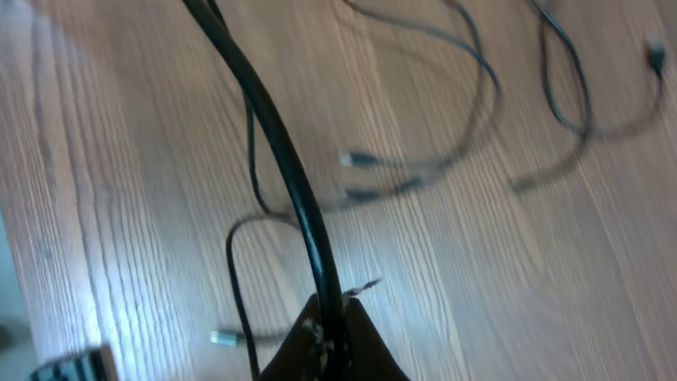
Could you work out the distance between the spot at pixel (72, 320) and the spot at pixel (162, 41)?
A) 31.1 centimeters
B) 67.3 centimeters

A) 31.1 centimeters

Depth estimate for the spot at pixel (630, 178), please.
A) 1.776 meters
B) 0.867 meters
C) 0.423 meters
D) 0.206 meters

C) 0.423 meters

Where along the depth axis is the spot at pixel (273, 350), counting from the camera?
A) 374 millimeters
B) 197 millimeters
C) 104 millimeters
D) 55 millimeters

A) 374 millimeters

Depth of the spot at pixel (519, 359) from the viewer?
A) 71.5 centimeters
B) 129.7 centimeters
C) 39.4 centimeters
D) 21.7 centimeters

C) 39.4 centimeters

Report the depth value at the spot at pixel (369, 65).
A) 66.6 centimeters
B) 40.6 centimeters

B) 40.6 centimeters

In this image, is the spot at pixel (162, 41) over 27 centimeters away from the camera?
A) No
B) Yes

B) Yes

